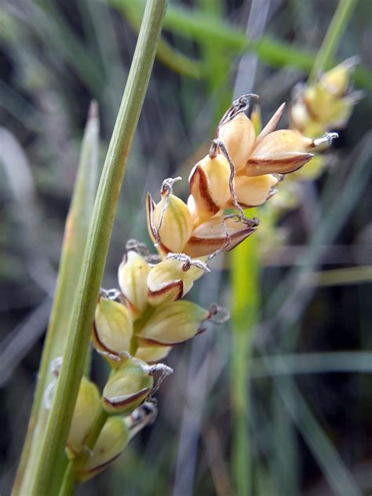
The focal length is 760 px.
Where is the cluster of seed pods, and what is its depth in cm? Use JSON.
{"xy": [176, 271], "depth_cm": 3.5}
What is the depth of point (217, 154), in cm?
3.4
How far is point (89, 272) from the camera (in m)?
0.032
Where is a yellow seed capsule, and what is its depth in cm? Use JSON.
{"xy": [82, 417], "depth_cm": 3.7}
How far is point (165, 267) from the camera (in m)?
0.035
